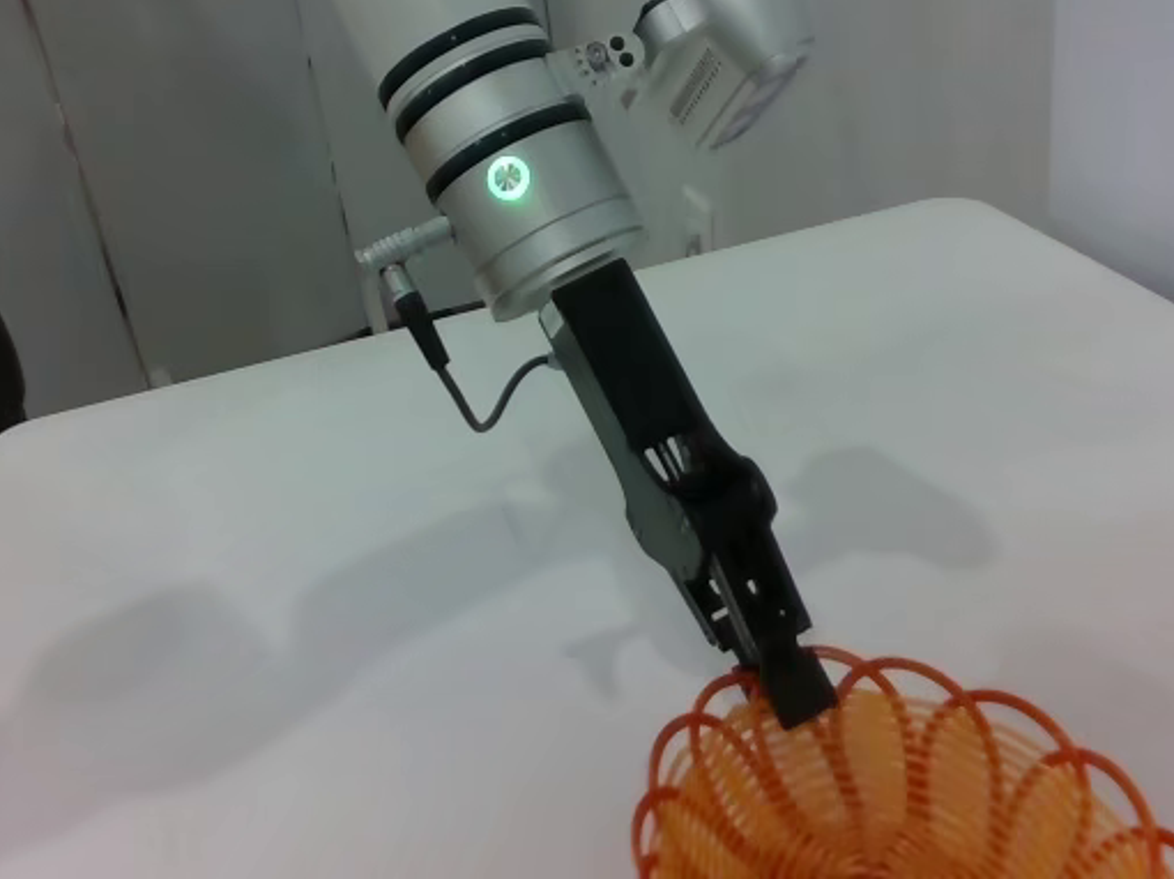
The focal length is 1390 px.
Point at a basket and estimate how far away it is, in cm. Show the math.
Location: (928, 776)
Opposite edges: (652, 763), (1112, 763)
Apparent size = 1112 - 652 = 460 px
True size: about 13.1 cm
Depth = focal length * true size / apparent size = 1390 * 13.1 / 460 = 39.6 cm
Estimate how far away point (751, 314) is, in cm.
77.3
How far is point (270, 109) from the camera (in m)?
2.10
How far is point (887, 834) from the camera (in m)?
0.41
